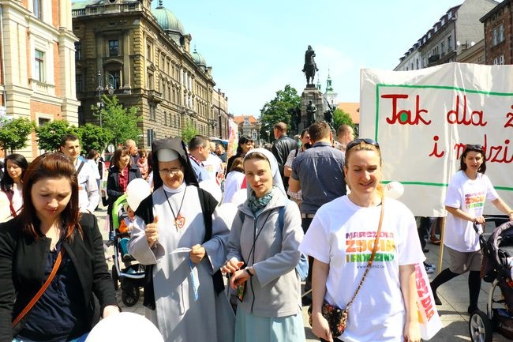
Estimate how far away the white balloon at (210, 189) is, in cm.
336.7
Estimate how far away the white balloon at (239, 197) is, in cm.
379.5
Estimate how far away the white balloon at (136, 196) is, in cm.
369.3
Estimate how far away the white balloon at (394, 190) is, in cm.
427.7
